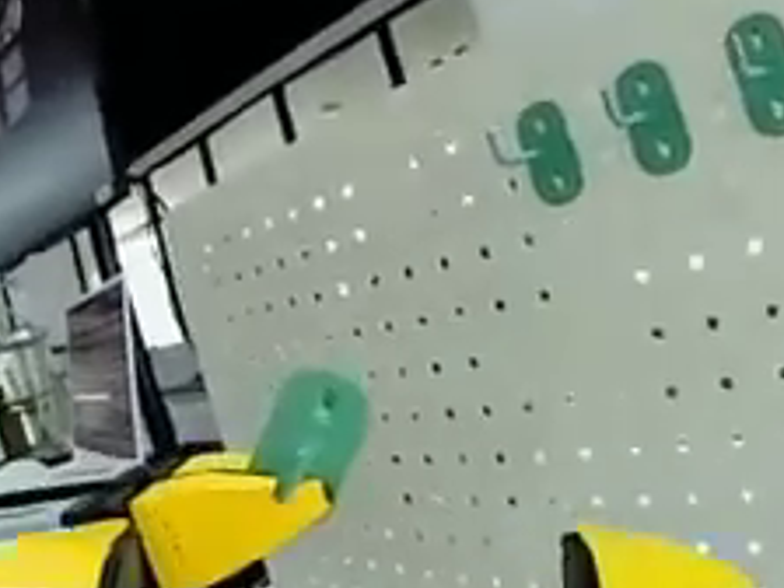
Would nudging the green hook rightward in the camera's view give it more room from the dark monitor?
Yes.

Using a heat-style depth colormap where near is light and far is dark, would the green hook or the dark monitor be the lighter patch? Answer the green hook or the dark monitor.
The green hook.

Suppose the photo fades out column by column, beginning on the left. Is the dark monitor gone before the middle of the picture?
Yes.

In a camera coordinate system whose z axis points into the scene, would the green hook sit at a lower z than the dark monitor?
Yes.

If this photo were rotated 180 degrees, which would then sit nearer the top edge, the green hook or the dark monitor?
The green hook.

